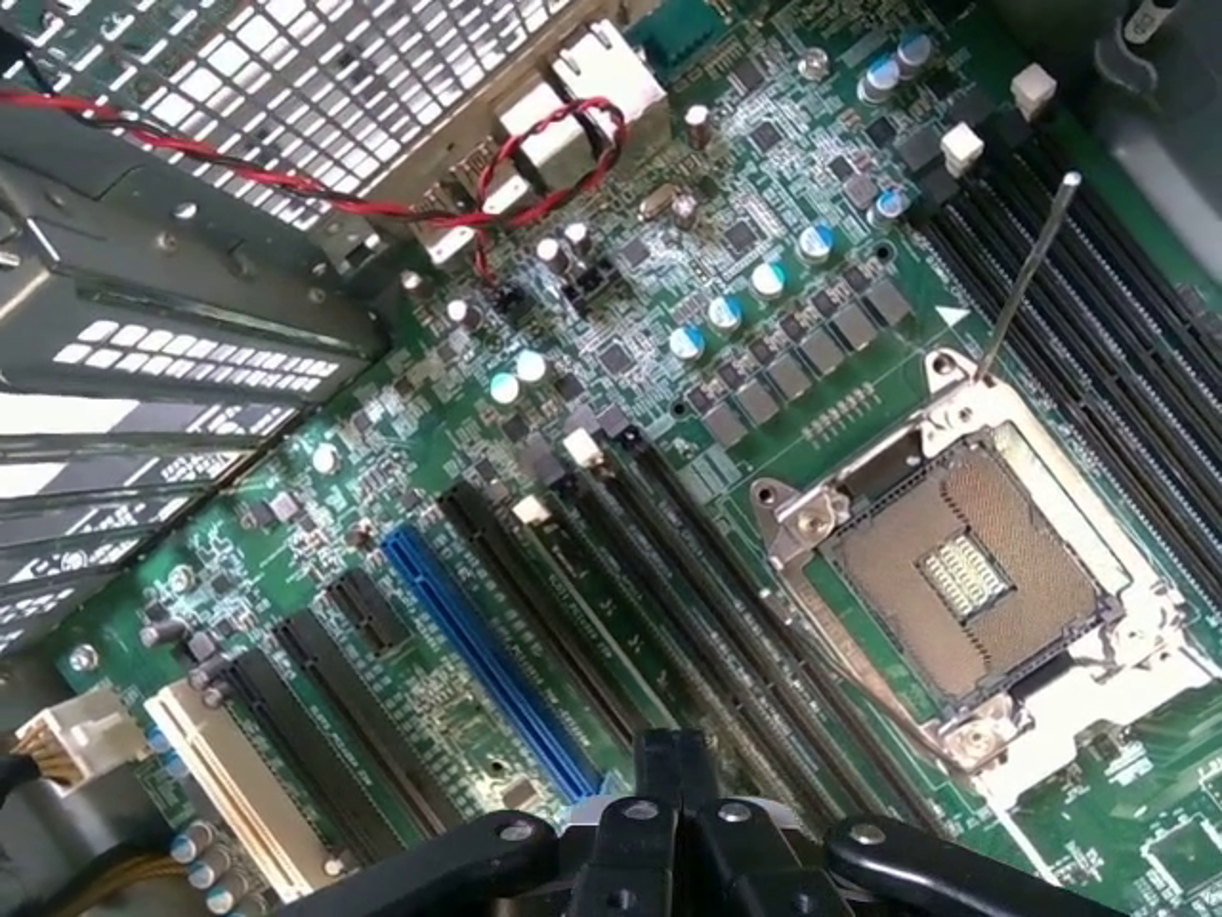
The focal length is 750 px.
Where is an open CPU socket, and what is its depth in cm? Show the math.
Pixel: (965, 574)
Endpoints: (896, 648), (1096, 492)
Size in the image = √((1096 - 896)² + (648 - 492)²) = 254 px
True size ≈ 6.5 cm
Distance from the camera = focal length × true size / size in the image = 750 × 6.5 / 254 = 19.2 cm
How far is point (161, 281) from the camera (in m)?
0.128
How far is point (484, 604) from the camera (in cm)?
21.4
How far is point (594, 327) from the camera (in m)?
0.206
